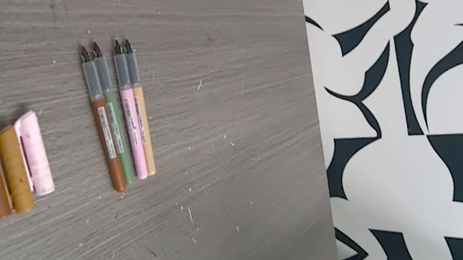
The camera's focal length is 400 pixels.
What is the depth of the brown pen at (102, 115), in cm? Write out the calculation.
Actual size ≈ 12.0 cm
Edges: (87, 49), (121, 191)
Apparent size = √((121 - 87)² + (191 - 49)²) = 146 px
Depth = focal length × actual size / apparent size = 400 × 12.0 / 146 = 32.9 cm
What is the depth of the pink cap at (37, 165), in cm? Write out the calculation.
Actual size ≈ 5.8 cm
Edges: (23, 114), (46, 194)
Apparent size = √((46 - 23)² + (194 - 114)²) = 83 px
Depth = focal length × actual size / apparent size = 400 × 5.8 / 83 = 28.0 cm
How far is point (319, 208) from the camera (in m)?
0.691
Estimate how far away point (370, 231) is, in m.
0.758
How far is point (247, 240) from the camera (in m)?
0.511
